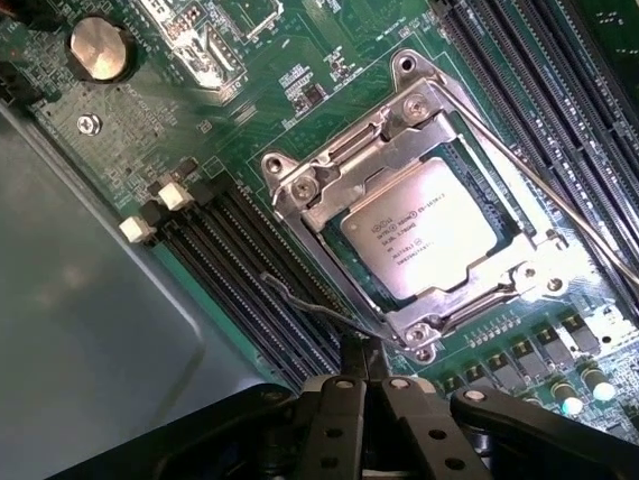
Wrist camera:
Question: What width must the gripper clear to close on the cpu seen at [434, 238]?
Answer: about 4.2cm

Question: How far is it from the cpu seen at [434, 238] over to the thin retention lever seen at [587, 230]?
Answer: about 5.2cm

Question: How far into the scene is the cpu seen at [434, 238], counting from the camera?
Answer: about 15.2cm

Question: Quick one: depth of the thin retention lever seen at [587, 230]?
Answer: about 14.8cm

